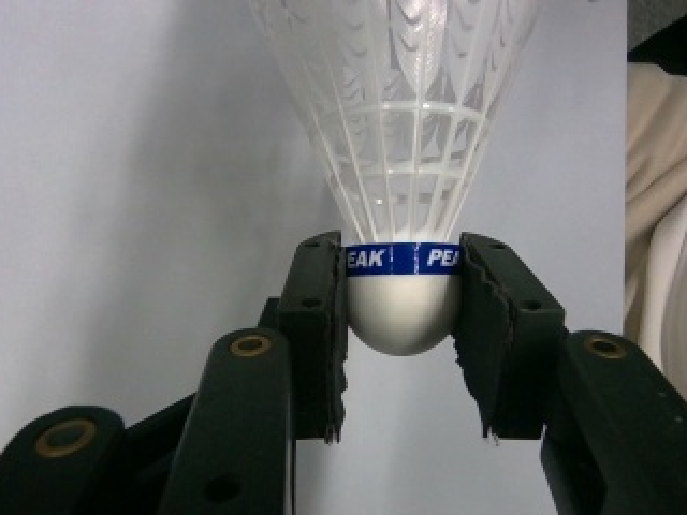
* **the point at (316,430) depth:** 8.2 cm
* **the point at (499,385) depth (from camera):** 7.7 cm
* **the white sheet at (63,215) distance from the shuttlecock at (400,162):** 15.1 cm
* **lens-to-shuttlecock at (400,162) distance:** 8.8 cm
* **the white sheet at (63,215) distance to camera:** 18.2 cm
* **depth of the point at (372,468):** 16.8 cm
